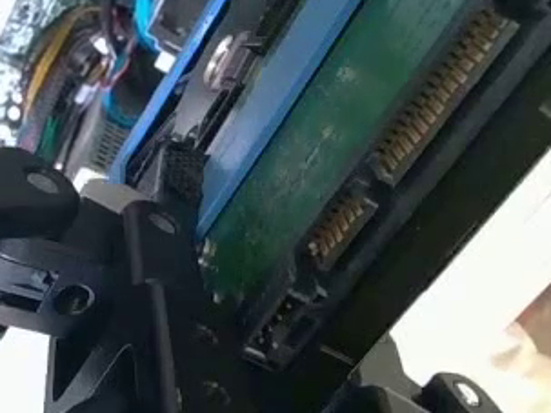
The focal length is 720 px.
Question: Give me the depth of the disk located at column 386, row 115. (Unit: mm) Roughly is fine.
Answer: Its depth is about 100 millimetres.

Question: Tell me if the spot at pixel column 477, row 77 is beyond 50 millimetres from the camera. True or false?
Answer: true

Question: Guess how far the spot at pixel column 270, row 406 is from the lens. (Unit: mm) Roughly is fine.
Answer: Approximately 111 millimetres.

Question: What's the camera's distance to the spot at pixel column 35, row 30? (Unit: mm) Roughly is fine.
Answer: Roughly 407 millimetres from the viewpoint.

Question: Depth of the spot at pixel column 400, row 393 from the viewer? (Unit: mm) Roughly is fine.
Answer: It's about 116 millimetres away.

